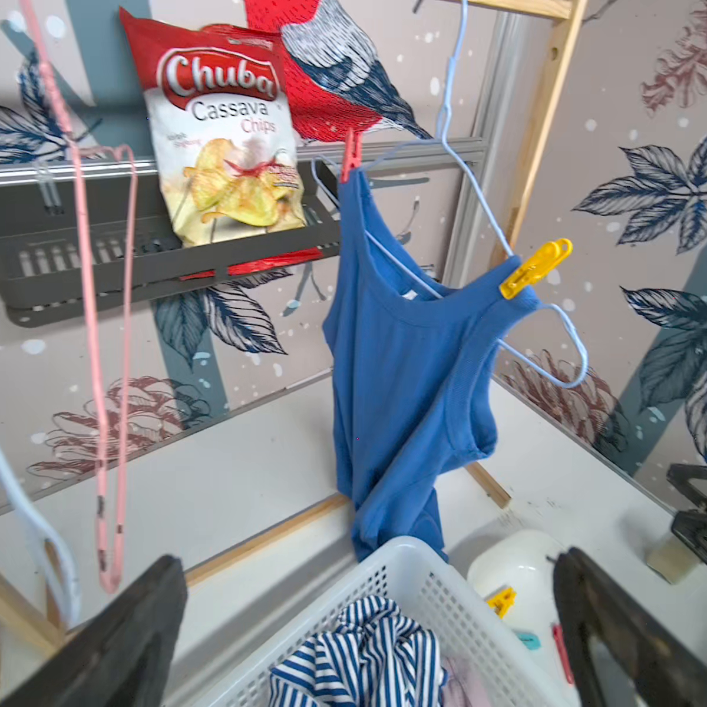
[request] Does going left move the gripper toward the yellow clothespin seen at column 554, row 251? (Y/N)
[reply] N
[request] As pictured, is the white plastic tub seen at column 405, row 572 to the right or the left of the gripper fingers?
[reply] right
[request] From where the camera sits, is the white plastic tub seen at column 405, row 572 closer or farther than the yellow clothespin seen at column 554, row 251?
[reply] farther
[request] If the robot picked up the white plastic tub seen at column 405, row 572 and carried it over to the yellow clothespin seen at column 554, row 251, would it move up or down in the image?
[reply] up
